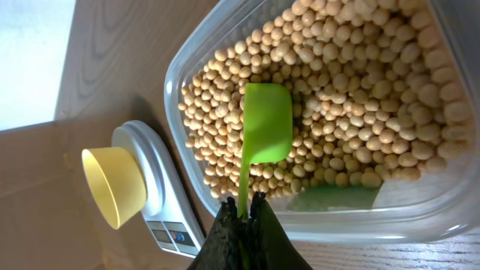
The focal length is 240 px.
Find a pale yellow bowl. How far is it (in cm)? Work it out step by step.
Location: (110, 168)
Endpoints: (102, 148), (130, 217)
Apparent size = √((130 - 102)² + (217 - 148)²) = 74 px
Real size ≈ 10.0 cm
Depth = focal length · real size / apparent size = 240 · 10.0 / 74 = 32.4 cm
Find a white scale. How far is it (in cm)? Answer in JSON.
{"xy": [167, 213], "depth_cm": 34.7}
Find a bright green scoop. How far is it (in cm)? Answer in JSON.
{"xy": [267, 109], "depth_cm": 11.6}
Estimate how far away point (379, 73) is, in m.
0.099
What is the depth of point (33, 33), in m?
0.483
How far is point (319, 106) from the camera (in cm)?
11.9
